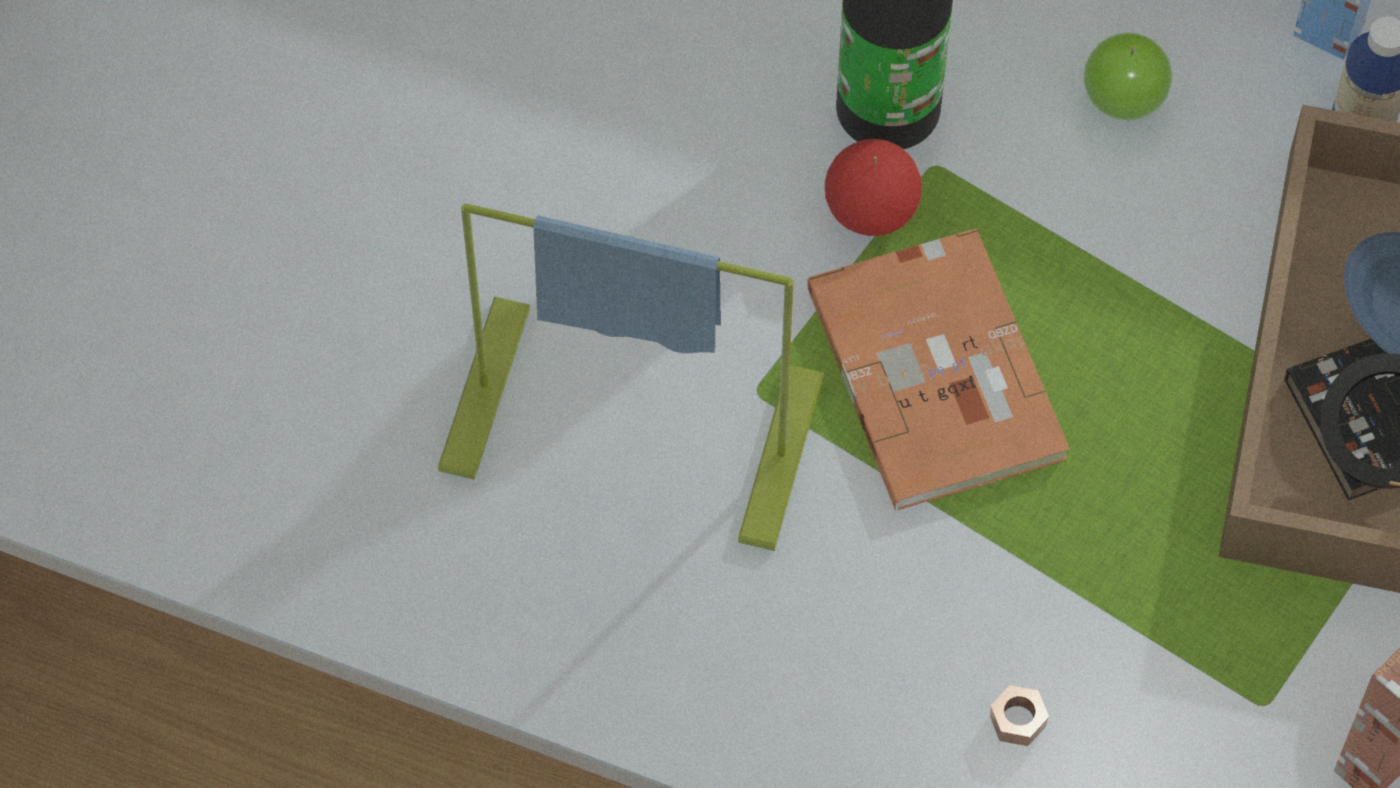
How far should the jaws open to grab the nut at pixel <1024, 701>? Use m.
0.04
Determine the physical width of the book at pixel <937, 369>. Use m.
0.15
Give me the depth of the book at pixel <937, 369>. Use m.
3.01
